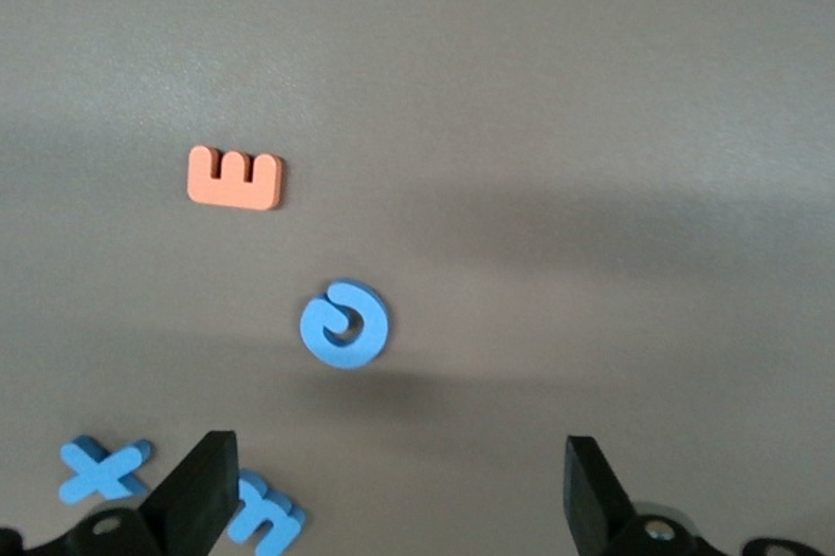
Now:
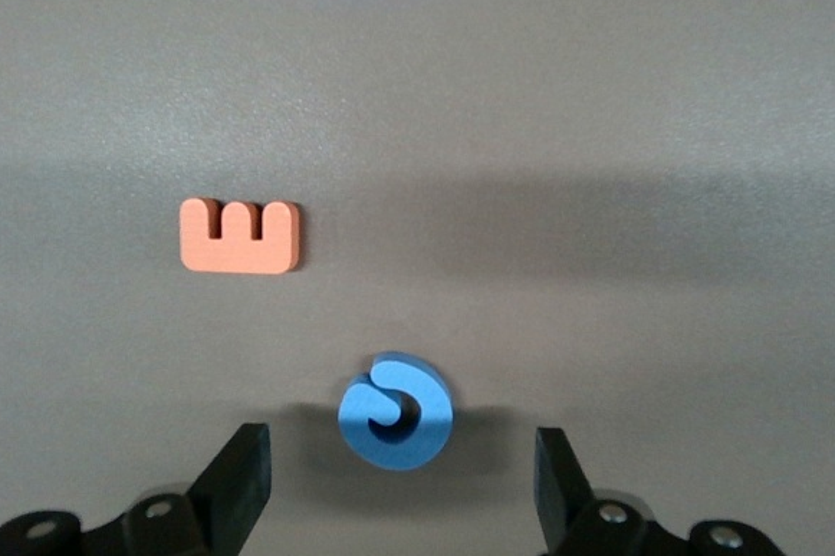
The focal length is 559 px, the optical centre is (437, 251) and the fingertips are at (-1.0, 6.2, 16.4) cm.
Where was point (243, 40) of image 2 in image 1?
[248, 26]
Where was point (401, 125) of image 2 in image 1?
[367, 104]
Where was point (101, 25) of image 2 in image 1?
[136, 1]
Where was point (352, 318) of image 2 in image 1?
[317, 249]
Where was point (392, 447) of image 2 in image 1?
[340, 349]
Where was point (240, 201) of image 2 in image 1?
[237, 152]
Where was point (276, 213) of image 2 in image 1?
[265, 163]
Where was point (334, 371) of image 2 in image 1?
[299, 289]
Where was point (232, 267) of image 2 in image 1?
[226, 202]
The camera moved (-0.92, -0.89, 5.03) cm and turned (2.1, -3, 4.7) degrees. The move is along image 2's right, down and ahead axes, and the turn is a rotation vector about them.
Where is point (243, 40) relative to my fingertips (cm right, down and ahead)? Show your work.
In image 1: (248, 26)
Lens distortion: small
With the camera's turn undone = (248, 26) rotated by (-2.1, 3, -4.7) degrees = (266, 67)
Disparity in y = 67 - 40 = 27 px
Pixels from centre = 67 - 251 = -184 px
Depth = (focal length * move down - pixels from centre * move ahead) / disparity = (559 * (-0.89) - (-184) * 5.03) / 27 = (-497.51 - (-925.52)) / 27 = 428.01 / 27 = 15.9 cm
Right of the camera = (x - centre x) * depth / focal length = (243 - 437) * 15.9 / 559 = -5.5 cm
Down from the camera = (y - centre y) * depth / focal length = (40 - 251) * 15.9 / 559 = -6.0 cm
From the fingertips = (right, down, depth) - fingertips = (-5.5, -6.0, 15.9) - (-1.0, 6.2, 16.4) = (-4.5, -12.2, -0.5) cm
Between the fingers? no
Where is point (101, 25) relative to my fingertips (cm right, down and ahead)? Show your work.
In image 1: (136, 1)
Lens distortion: small
With the camera's turn undone = (136, 1) rotated by (-2.1, 3, -4.7) degrees = (159, 55)
Disparity in x = 159 - 101 = 58 px
Pixels from centre = 159 - 437 = -278 px
Depth = (focal length * move right - pixels from centre * move ahead) / disparity = (559 * (-0.92) - (-278) * 5.03) / 58 = (-514.28 - (-1398.34)) / 58 = 884.06 / 58 = 15.2 cm
Right of the camera ~ -9.2 cm
Down from the camera ~ -6.3 cm
From the fingertips = (right, down, depth) - fingertips = (-9.2, -6.3, 15.2) - (-1.0, 6.2, 16.4) = (-8.2, -12.5, -1.2) cm
Between the fingers? no
